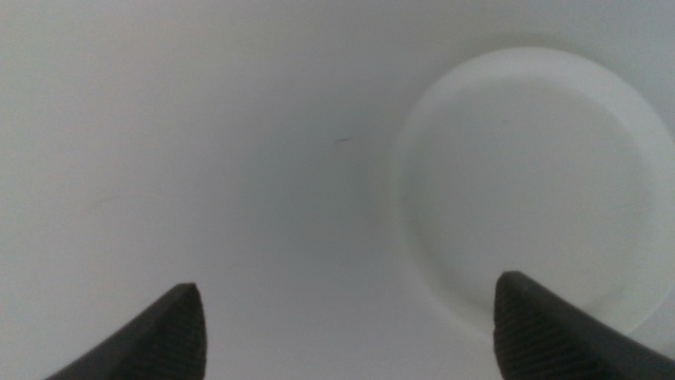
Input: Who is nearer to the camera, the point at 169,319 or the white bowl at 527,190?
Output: The point at 169,319.
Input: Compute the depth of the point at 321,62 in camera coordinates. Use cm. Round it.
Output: 33cm.
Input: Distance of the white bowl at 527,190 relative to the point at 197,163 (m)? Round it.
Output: 0.21m.
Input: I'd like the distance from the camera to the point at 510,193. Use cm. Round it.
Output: 31cm.
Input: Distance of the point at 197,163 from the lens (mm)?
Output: 303mm.
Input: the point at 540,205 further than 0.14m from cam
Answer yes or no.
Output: Yes.
